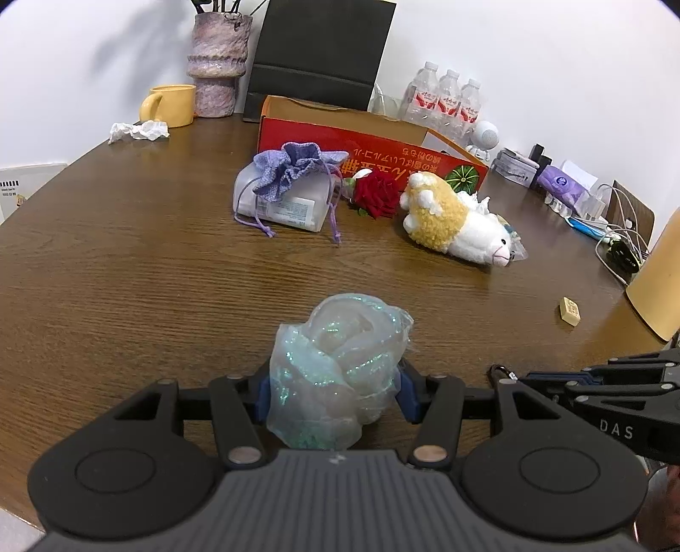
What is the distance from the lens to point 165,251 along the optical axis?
0.227 m

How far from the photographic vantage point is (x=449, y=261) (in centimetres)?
31.0

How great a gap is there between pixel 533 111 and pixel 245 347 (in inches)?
39.64

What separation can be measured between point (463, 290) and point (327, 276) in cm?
12.8

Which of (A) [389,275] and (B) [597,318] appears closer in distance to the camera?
(A) [389,275]

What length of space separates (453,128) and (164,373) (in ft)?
2.705

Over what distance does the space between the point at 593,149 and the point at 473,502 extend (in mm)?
1282

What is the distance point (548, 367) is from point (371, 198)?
0.806 ft

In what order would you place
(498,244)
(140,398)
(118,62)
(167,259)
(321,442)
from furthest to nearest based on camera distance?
1. (118,62)
2. (498,244)
3. (167,259)
4. (321,442)
5. (140,398)

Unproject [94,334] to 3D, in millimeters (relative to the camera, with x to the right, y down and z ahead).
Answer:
(-152, 31, 154)

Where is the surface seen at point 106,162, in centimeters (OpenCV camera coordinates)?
(-33.0, -17.4, 33.8)

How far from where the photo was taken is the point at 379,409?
0.384 ft

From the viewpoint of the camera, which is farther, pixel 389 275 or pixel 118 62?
pixel 118 62

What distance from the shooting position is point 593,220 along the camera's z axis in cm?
70.4

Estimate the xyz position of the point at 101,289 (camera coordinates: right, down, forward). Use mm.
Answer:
(-169, 3, 181)

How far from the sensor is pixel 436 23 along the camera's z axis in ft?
1.847

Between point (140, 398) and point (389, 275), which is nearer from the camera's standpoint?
point (140, 398)

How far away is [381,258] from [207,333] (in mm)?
167

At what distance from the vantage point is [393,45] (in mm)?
605

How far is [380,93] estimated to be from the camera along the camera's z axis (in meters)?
0.683

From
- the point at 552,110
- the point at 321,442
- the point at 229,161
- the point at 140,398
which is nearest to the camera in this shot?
the point at 140,398

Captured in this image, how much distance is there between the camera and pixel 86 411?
0.386ft

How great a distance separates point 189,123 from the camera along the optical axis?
51.7cm
